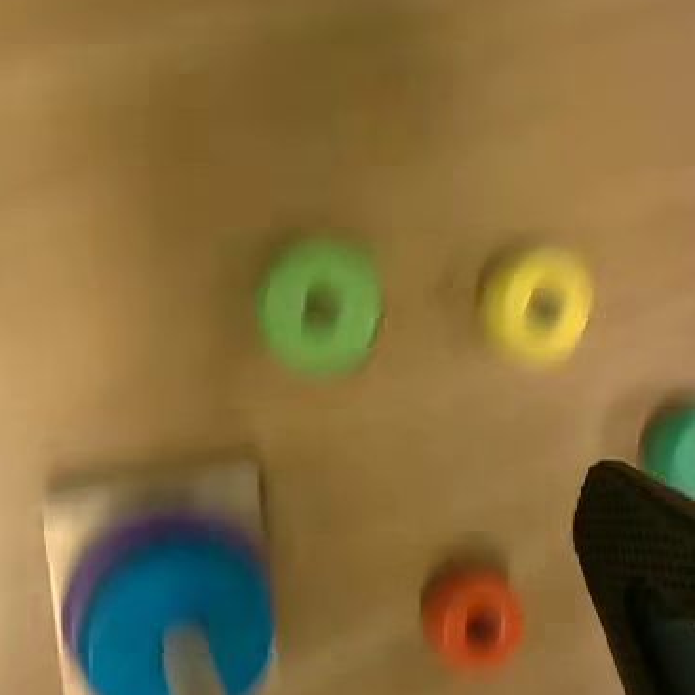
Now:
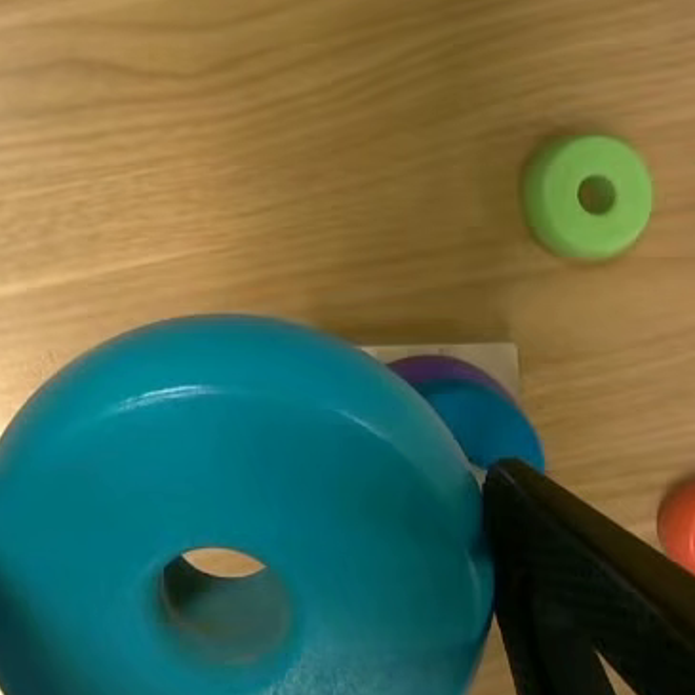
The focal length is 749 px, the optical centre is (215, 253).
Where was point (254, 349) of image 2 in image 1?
moved
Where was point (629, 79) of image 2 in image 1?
[354, 177]
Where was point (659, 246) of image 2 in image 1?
[398, 341]
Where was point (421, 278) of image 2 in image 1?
[160, 408]
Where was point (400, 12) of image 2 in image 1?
[112, 133]
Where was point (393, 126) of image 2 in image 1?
[115, 254]
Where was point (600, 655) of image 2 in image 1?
on the gripper
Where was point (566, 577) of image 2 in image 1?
on the gripper
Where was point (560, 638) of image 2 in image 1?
on the gripper
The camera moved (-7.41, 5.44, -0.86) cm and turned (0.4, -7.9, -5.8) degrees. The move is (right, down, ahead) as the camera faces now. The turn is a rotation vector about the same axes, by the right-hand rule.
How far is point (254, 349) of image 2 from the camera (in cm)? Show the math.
Match in image 1: it moved, so can't triangulate
Depth ≈ 8.0 cm
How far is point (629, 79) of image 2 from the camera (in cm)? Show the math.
Match in image 1: (354, 177)
Lens distortion: small
Without the rotation = (354, 177) rotated by (-0.4, 7.9, 5.8) degrees = (471, 200)
Shift in x = 471 - 629 = -158 px
Pixels from centre = 471 - 215 = 256 px
Depth = (focal length · move right - pixels from centre · move ahead) / shift = (749 · (-7.41) - 256 · (-0.86)) / (-158) = (-5550.09 - (-220.16)) / (-158) = -5329.93 / (-158) = 33.7 cm
